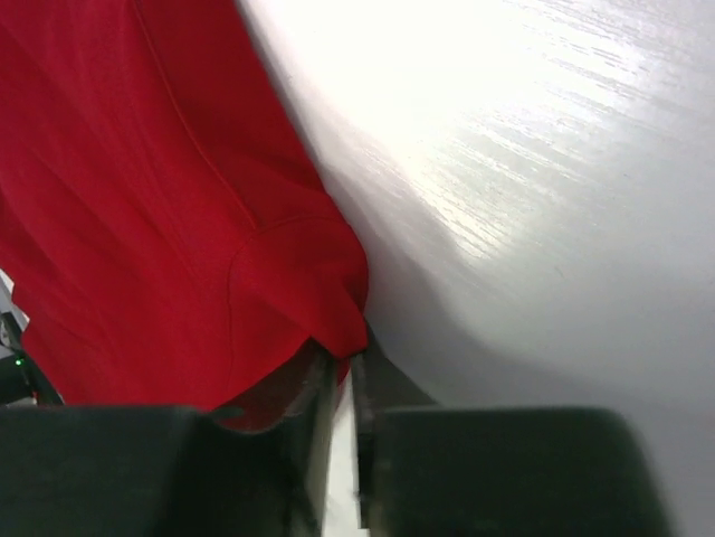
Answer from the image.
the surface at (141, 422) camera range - 0.031 metres.
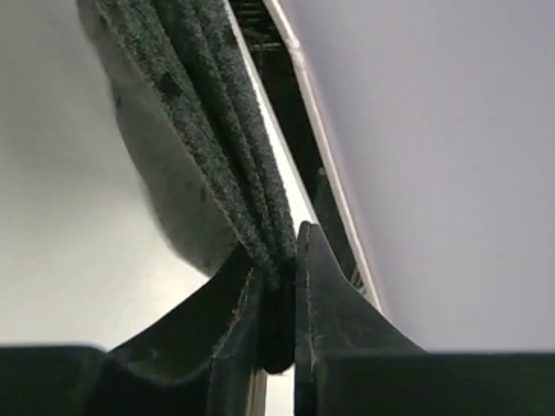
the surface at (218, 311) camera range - 0.093 metres.
